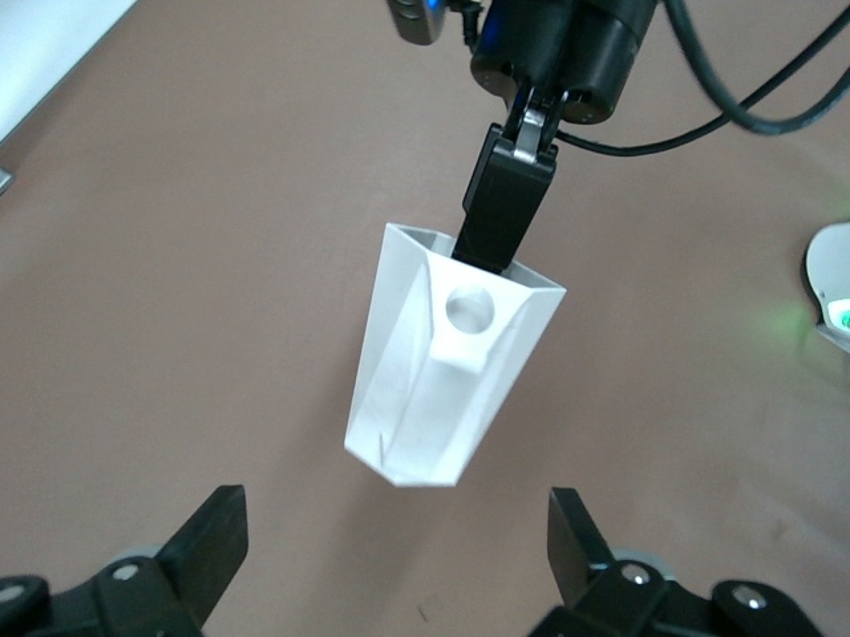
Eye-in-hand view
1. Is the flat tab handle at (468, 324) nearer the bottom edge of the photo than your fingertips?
No.
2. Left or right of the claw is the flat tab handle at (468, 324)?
Right.
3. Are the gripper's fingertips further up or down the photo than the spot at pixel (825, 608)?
The gripper's fingertips are further up in the photo.
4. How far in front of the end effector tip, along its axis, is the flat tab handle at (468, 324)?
12.5 cm from the fingertips.
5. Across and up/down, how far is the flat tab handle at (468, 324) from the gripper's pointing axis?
The gripper should go 3.2 cm right and 5.1 cm up.
